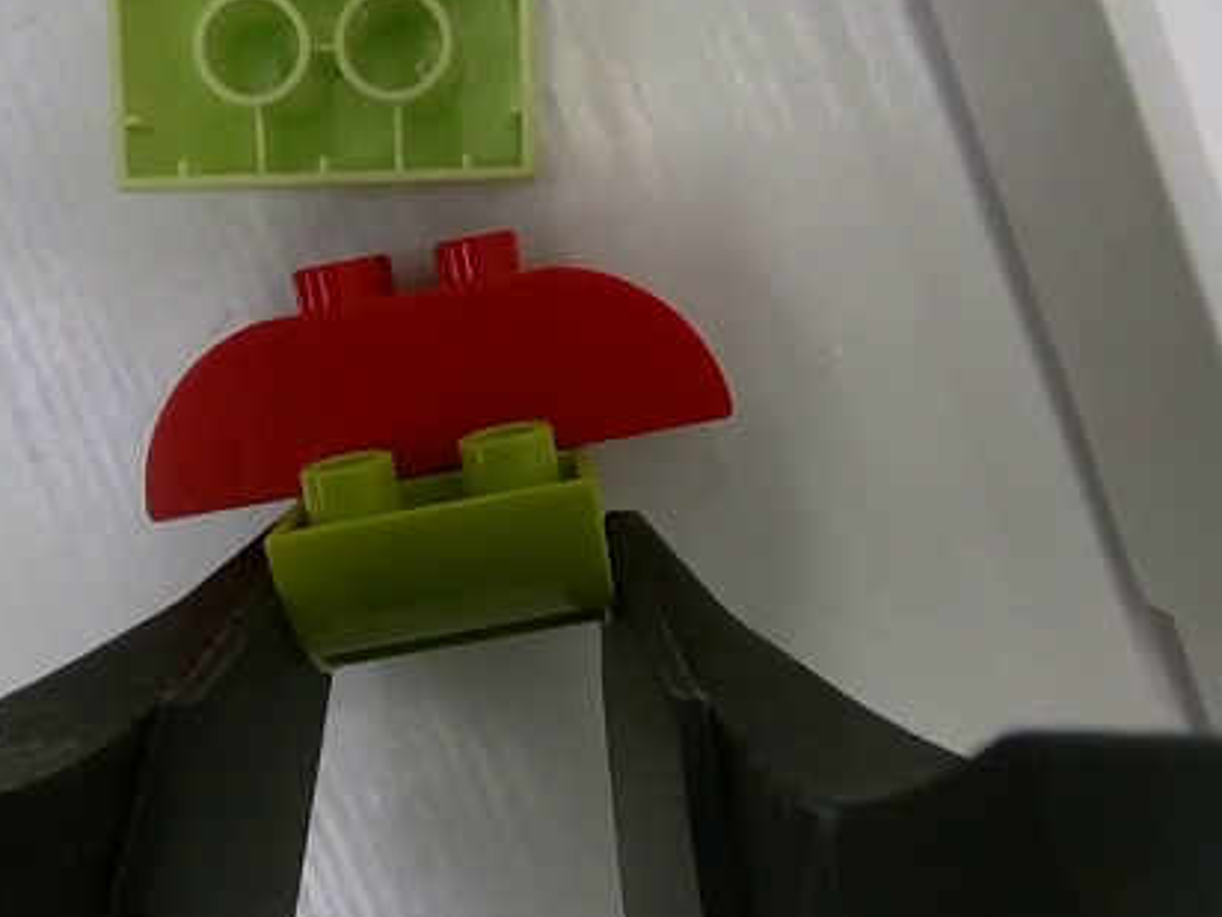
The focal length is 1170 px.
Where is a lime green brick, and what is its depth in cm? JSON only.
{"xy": [298, 37], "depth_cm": 12.9}
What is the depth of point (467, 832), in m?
0.16
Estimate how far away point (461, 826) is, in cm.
16.0
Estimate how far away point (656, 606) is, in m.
0.11
